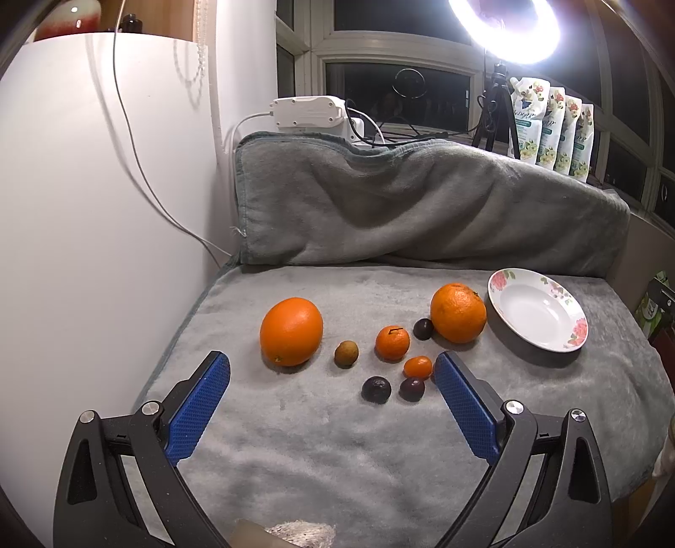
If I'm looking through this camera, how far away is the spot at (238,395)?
22.6 centimeters.
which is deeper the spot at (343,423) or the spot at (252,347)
The spot at (252,347).
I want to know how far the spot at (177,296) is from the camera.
30.6 centimeters.
